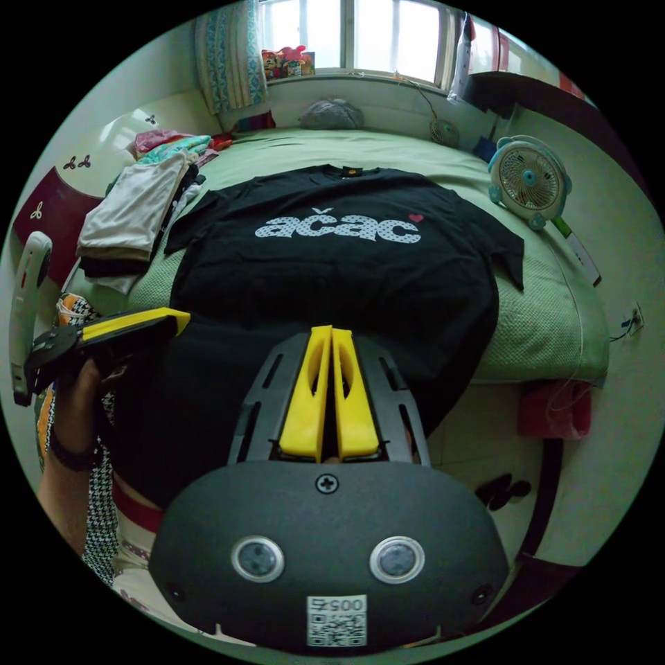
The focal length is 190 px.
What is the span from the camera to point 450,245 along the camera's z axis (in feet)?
0.926

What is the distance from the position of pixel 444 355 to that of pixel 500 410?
2.506ft

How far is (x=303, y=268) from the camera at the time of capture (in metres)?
0.274

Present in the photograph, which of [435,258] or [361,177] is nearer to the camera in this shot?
[435,258]

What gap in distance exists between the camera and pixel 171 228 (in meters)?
0.328

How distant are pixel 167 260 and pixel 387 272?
1.513 ft

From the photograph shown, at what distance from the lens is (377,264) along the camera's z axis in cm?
26.8

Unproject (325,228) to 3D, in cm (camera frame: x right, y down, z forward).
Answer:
(-1.1, -19.4, 31.6)

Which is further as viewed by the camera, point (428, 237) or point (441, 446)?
point (441, 446)

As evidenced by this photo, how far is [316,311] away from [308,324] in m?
0.021

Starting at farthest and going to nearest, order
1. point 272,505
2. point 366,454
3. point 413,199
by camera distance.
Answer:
point 413,199 → point 366,454 → point 272,505

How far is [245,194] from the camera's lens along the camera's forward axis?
375 mm

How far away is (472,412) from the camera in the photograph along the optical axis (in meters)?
0.628

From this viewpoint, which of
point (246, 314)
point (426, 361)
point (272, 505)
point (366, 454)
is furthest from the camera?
point (246, 314)

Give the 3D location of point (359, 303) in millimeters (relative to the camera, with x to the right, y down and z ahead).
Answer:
(37, -45, 252)

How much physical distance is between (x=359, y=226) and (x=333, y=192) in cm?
13.4

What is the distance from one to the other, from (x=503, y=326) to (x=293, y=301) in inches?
13.02

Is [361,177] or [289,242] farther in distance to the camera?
[361,177]

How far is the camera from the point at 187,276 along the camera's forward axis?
0.296m

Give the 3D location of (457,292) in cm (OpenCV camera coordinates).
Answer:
(18.3, -6.6, 24.4)

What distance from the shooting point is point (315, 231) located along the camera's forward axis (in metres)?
0.314

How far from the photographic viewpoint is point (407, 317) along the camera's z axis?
24.3 cm

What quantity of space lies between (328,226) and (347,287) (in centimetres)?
14.7
